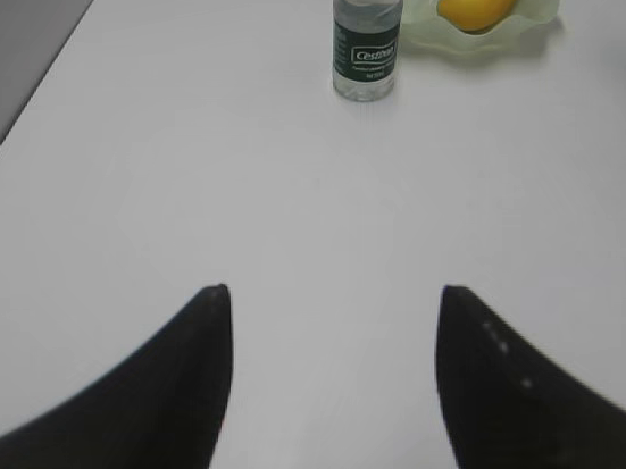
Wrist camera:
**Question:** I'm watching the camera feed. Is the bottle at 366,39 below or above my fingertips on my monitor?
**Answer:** above

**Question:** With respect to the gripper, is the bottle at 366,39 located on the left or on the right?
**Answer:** right

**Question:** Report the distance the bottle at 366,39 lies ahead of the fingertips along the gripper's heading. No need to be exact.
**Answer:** 38 cm

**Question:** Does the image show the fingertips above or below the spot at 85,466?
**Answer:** above

